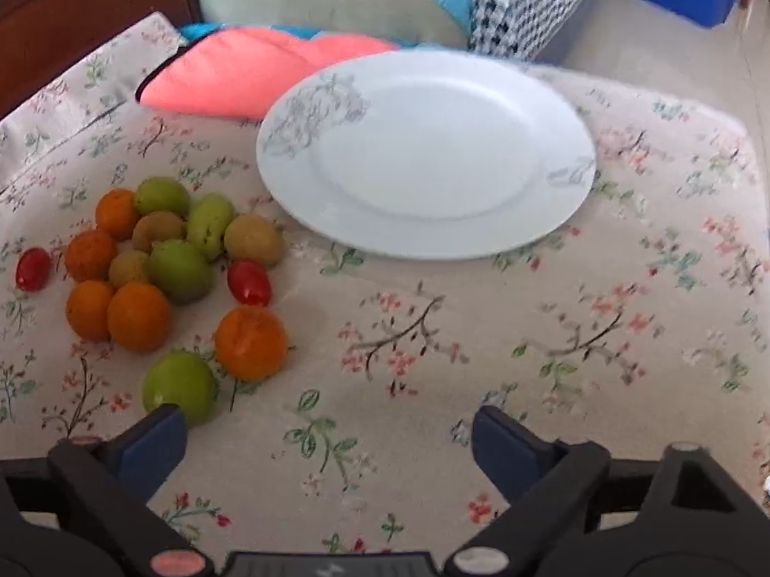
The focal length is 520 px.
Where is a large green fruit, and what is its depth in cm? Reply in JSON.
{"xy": [180, 270], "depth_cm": 24.0}
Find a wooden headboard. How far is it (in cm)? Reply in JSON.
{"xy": [57, 5], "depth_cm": 38.3}
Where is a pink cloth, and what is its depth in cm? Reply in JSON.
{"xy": [237, 70], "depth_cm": 37.1}
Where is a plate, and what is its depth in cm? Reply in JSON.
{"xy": [414, 155], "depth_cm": 30.2}
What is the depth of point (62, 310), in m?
0.266
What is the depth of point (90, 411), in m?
0.222
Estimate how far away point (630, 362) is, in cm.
20.3
